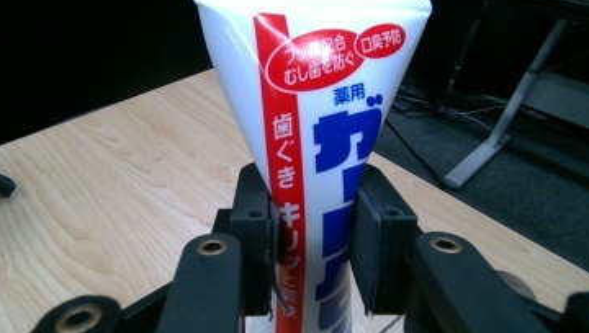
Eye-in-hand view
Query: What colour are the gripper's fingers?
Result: Black
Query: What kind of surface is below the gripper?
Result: It is a light wood-grain tabletop.
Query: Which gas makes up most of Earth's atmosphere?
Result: Nitrogen
Query: Tell me the distance between the camera and the spot at column 43, row 252. A rough figure will do.
Result: 33 centimeters
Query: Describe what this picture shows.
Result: A black gripper holds a white tube with red and blue Japanese lettering above a light wooden table, with a dark floor and some cables in the background.
Query: Is the spot at column 208, row 136 farther from the camera than the toothpaste tube at pixel column 316, row 131?
Result: Yes
